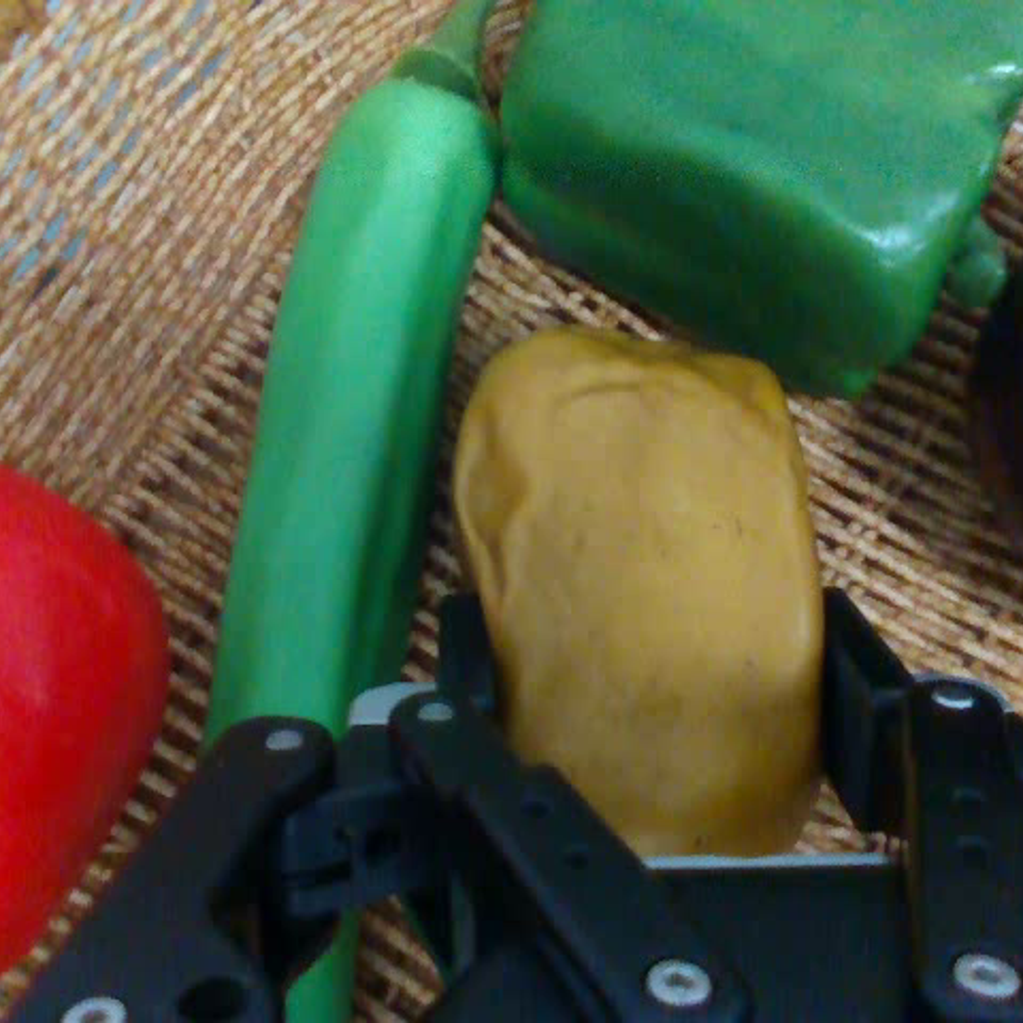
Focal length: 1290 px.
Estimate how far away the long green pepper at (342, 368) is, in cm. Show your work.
Real span ≈ 3.1 cm
Endpoints: (271, 355), (445, 389)
Apparent span = √((445 − 271)² + (389 − 355)²) = 177 px
Depth = focal length × real span / apparent span = 1290 × 3.1 / 177 = 22.6 cm
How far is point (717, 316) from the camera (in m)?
0.22
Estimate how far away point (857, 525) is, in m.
0.23
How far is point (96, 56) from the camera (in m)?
0.22
